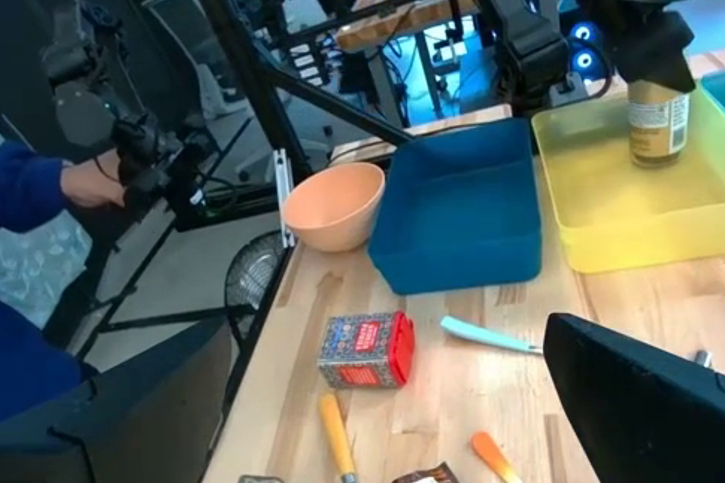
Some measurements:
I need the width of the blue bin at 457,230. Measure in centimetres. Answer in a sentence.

The estimated width of the blue bin at 457,230 is 20.5 centimetres.

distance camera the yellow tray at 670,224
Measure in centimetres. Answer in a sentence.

The yellow tray at 670,224 lies at roughly 42.5 centimetres from the camera.

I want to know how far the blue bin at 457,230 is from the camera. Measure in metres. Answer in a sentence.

In camera coordinates, the blue bin at 457,230 has a depth of 0.623 metres.

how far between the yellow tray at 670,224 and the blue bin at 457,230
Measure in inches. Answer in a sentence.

The distance of the yellow tray at 670,224 from the blue bin at 457,230 is about 9.7 inches.

